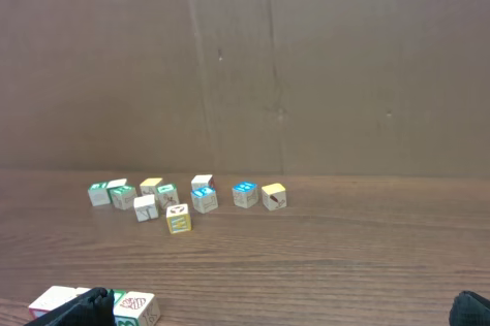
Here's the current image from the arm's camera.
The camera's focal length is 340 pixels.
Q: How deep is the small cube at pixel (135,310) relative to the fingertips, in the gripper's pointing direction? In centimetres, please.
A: 16.4 cm.
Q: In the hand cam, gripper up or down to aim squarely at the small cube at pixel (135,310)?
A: Down.
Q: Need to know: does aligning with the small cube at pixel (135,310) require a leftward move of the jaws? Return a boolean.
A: True
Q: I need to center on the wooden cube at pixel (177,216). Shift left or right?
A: Left.
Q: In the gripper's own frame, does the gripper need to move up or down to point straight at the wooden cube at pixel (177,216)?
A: Down.
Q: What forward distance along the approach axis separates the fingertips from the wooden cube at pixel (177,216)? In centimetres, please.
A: 34.2 cm.
